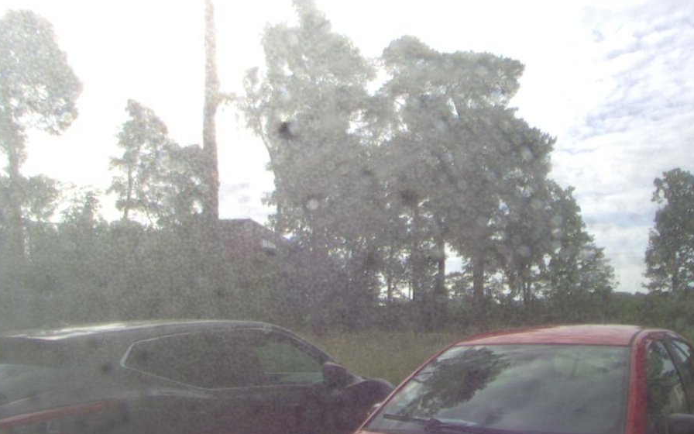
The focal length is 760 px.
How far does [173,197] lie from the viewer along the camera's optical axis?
229 ft

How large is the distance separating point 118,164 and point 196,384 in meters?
71.6

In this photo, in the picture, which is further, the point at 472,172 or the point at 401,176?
the point at 401,176

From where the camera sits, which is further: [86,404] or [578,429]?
[578,429]

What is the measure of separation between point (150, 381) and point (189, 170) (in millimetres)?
66172

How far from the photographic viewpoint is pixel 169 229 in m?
70.0

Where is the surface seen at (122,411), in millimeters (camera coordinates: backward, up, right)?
(-4042, -1006, -1206)

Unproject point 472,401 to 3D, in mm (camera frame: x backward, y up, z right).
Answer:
(-4963, -1189, 839)

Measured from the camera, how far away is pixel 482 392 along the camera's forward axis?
4966 millimetres

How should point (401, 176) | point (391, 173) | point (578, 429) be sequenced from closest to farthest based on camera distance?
point (578, 429) → point (391, 173) → point (401, 176)

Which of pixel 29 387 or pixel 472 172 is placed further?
pixel 472 172

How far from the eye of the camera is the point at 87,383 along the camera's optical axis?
411 cm

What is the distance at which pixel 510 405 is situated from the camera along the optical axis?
491cm

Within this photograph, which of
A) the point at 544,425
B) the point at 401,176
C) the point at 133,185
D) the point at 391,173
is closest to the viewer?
the point at 544,425

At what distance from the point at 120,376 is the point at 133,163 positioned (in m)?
71.4

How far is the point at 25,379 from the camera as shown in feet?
13.6

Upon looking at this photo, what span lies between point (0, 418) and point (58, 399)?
0.31 m

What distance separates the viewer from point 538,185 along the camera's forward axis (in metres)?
51.3

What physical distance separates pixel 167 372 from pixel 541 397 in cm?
241

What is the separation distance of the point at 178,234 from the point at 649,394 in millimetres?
65011

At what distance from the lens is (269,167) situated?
51.9 metres

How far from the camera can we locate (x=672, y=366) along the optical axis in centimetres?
431

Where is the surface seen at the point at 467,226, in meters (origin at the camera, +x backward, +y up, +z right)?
(-57.43, -0.75, 9.08)
